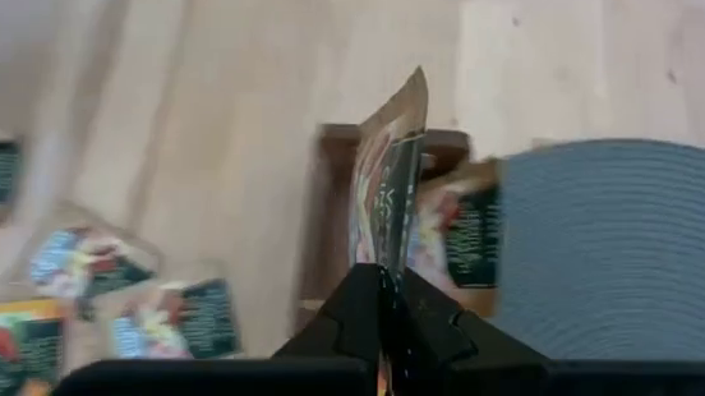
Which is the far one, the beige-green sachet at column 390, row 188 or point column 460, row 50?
Point column 460, row 50
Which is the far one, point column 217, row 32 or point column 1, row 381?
Point column 217, row 32
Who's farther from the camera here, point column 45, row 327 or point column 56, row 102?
Point column 56, row 102
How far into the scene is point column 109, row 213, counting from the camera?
~25.5cm
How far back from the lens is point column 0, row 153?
~26.1cm
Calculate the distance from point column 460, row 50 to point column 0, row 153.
~30.6cm
